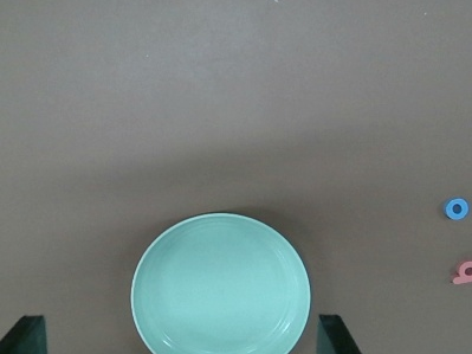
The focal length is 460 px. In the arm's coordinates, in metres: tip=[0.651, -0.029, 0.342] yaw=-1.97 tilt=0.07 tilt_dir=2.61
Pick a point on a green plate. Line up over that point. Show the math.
Green plate: at (222, 296)
Where the gripper would land: (205, 159)
Error right in the image ~ 0.017 m
Error up in the image ~ -0.159 m
Image right, in the arm's axes = (cos(yaw), sin(yaw)) = (cos(-1.97), sin(-1.97)) = (-0.389, -0.921)
Image up, in the arm's axes = (-sin(yaw), cos(yaw)) = (0.921, -0.389)
Move = error right * image right + error up * image up = 0.017 * (-0.389, -0.921) + (-0.159) * (0.921, -0.389) = (-0.153, 0.046) m
Goal = tip + move = (0.651, -0.029) + (-0.153, 0.046) = (0.498, 0.017) m
Length of the move = sqrt((-0.153)**2 + 0.046**2) = 0.160 m
Already lined up (within 0.02 m)? 0.160 >= 0.02, so no
